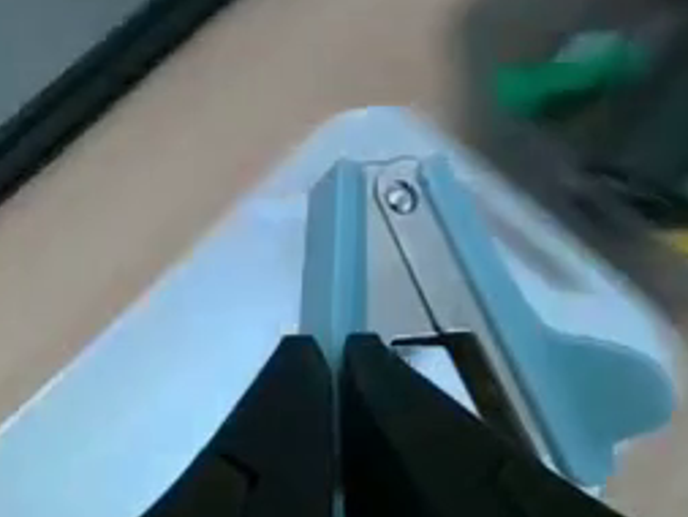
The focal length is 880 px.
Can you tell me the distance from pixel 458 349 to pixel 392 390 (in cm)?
3.7

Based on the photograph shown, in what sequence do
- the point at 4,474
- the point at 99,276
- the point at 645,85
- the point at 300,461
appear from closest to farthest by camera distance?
the point at 300,461 → the point at 4,474 → the point at 645,85 → the point at 99,276

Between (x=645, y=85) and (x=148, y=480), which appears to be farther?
(x=645, y=85)

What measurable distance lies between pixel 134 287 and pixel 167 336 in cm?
8.7

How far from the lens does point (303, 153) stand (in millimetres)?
301

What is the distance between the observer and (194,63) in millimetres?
403

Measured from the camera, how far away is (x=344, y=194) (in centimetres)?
12.9

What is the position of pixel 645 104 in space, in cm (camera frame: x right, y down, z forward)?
(11.0, -5.7, 33.7)

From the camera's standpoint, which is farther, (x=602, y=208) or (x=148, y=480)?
(x=602, y=208)

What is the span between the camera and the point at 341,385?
0.312 feet

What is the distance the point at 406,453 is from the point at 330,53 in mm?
343

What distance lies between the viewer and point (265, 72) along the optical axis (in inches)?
15.76

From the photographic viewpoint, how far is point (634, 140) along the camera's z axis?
0.335 metres

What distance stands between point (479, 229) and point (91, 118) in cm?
30.2

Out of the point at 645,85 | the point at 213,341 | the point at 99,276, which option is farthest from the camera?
the point at 99,276

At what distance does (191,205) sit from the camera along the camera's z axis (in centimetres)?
38.3

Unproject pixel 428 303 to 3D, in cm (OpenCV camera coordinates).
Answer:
(1.1, 0.6, 12.6)

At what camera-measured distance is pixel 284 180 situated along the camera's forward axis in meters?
0.299

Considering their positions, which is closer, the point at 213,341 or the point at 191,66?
the point at 213,341

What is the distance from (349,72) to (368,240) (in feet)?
0.928

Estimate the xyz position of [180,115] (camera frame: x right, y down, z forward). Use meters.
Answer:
(-0.075, -0.065, 0.395)

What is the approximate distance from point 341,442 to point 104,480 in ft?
0.736

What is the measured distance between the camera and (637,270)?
0.365m
